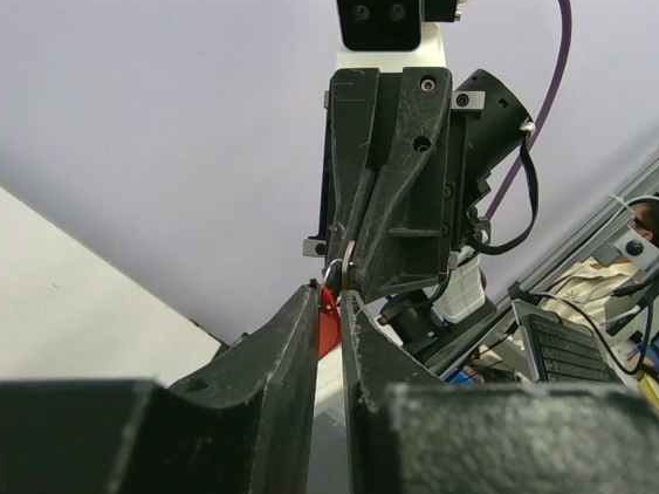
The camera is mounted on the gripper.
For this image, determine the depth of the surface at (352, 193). Maybe 18.5 centimeters.
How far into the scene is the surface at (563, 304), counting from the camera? It's roughly 70.3 centimeters from the lens.
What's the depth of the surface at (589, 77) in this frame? 61.5 centimeters from the camera.
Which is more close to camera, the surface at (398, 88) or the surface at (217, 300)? The surface at (398, 88).
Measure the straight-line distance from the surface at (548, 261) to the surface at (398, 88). They're about 58.1 centimeters apart.
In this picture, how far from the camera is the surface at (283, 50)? It's 66.6 centimeters away.
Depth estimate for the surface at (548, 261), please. The depth is 69.8 centimeters.
